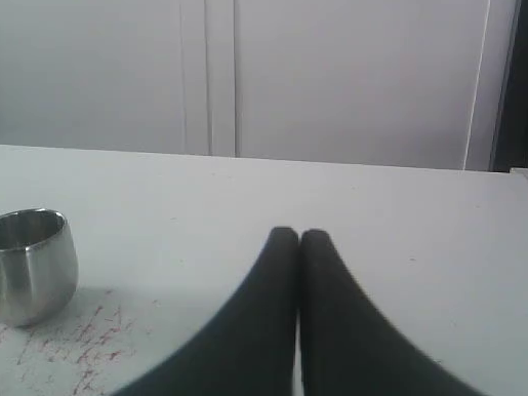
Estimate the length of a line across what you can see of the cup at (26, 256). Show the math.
Actual size ~ 9.8 cm
Opposite edges: (26, 209), (26, 325)
Size in the image = 325 - 209 = 116 px
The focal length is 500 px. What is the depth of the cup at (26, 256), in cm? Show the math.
Depth = focal length * actual size / size in the image = 500 * 9.8 / 116 = 42.2 cm
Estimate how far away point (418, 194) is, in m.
0.688
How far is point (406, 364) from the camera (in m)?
0.064
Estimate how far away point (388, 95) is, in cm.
116.4
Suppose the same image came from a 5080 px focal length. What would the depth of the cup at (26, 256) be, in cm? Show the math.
Depth = focal length * actual size / size in the image = 5080 * 9.8 / 116 = 429.2 cm
